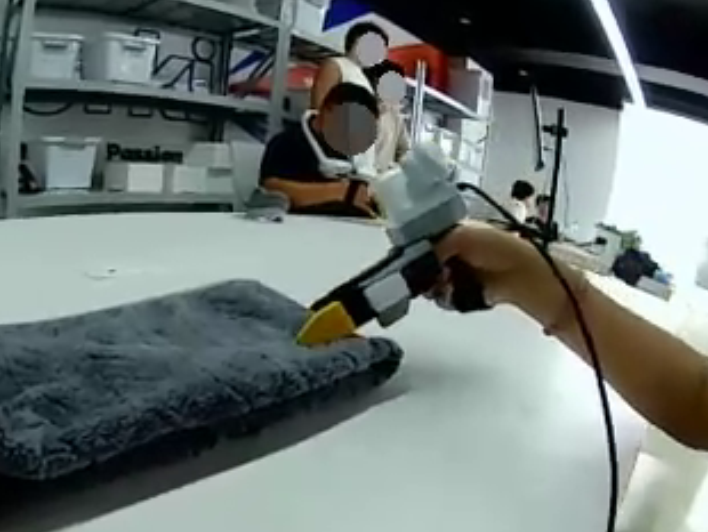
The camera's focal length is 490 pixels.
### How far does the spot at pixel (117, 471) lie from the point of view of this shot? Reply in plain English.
The camera is 208 millimeters from the spot at pixel (117, 471).

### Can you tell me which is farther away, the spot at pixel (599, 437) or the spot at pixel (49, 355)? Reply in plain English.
The spot at pixel (599, 437) sits farther back.

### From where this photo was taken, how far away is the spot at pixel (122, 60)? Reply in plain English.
I'd estimate 1920 millimeters.

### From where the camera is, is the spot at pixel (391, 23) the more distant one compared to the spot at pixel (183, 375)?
Yes.

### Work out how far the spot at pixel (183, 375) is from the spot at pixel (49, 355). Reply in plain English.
The distance is about 88 millimeters.

